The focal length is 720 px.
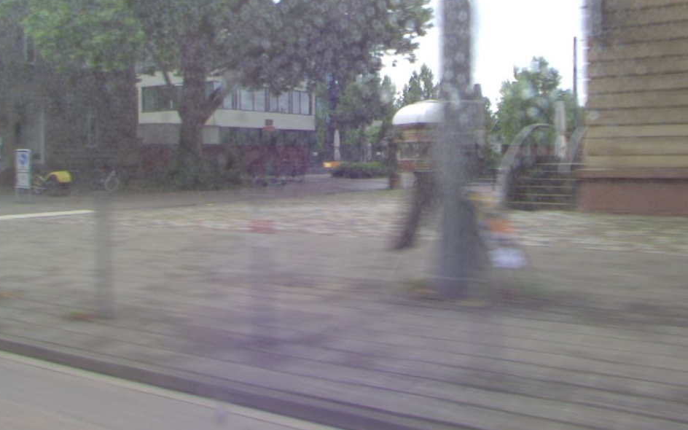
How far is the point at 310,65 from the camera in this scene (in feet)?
140

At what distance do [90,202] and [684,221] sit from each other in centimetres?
1854

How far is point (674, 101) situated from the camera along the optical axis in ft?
43.3

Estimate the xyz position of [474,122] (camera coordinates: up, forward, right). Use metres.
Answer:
(0.84, 6.78, 1.24)

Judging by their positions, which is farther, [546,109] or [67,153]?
[546,109]

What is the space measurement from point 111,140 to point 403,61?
16.2m

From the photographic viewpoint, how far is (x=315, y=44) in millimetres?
36339

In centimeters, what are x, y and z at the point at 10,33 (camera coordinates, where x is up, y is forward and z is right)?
(809, 3242, -1551)

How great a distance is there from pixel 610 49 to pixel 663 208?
120 inches

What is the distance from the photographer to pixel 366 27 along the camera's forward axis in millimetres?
31178

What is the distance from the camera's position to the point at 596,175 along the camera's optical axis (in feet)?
45.8

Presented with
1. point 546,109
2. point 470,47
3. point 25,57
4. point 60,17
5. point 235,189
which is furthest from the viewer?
point 546,109

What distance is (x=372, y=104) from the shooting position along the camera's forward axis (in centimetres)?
4601

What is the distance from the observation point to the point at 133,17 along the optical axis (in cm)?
2484

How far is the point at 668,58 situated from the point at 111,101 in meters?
30.4

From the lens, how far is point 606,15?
44.8ft

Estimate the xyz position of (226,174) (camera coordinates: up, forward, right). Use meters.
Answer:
(1.91, 34.49, -5.72)

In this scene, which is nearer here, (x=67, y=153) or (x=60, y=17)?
(x=60, y=17)

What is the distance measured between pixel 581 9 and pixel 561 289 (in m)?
8.34

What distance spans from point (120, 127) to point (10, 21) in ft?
25.5

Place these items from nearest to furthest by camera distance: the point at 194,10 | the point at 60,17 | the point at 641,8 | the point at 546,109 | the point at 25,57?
the point at 641,8
the point at 60,17
the point at 194,10
the point at 25,57
the point at 546,109

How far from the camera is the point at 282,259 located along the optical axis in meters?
9.65
